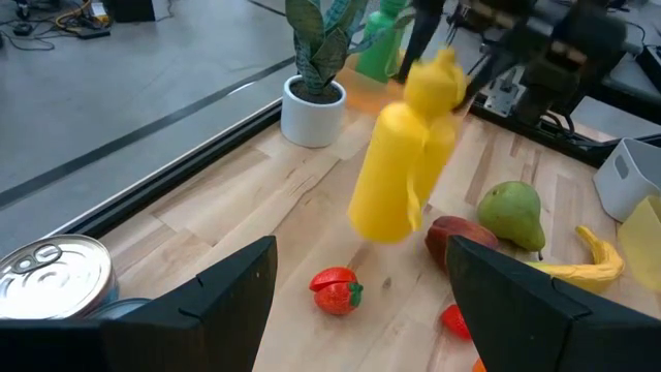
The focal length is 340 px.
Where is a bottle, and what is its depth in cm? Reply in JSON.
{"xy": [414, 134], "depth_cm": 27.3}
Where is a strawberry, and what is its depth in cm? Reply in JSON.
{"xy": [450, 316], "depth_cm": 33.9}
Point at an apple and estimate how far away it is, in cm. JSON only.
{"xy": [450, 225], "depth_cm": 38.4}
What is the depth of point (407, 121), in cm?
27.5
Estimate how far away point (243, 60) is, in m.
2.483
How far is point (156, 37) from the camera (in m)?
2.492
